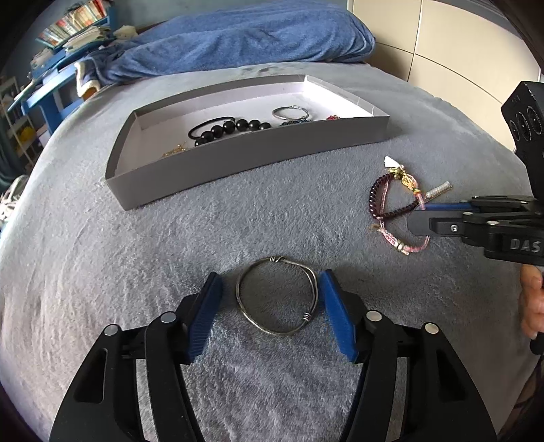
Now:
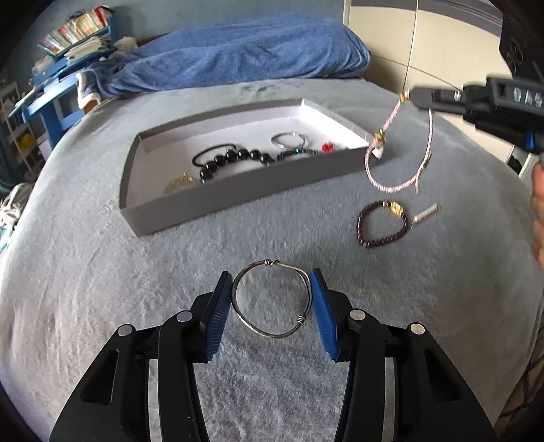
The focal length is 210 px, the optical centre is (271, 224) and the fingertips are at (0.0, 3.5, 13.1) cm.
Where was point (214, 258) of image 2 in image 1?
[206, 231]
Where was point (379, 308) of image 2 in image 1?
[394, 289]
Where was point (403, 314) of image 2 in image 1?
[420, 296]
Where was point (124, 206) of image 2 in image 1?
[111, 176]
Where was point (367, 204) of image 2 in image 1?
[377, 177]
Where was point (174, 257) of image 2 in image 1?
[162, 231]
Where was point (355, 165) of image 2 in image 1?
[362, 139]
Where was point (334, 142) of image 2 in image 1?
[339, 115]
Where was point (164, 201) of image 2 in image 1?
[152, 168]
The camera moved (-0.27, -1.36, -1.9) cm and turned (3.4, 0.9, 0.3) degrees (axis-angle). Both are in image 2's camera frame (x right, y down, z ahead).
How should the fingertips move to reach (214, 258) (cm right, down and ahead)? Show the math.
In image 1: (206, 231)
Lens distortion: too large to triangulate
Depth ≈ 15.4 cm
Right of the camera ≈ -4.4 cm
Down from the camera ≈ 2.6 cm
From the fingertips = (right, down, depth) - fingertips = (-4.4, 2.6, 15.4) - (0.0, 3.5, 13.1) = (-4.4, -0.9, 2.3) cm
Between the fingers? no
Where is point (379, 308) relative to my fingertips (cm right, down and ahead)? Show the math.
In image 1: (394, 289)
Lens distortion: too large to triangulate
Depth ≈ 12.5 cm
Right of the camera ≈ 7.6 cm
Down from the camera ≈ 6.0 cm
From the fingertips = (right, down, depth) - fingertips = (7.6, 6.0, 12.5) - (0.0, 3.5, 13.1) = (7.6, 2.5, -0.6) cm
Between the fingers? no
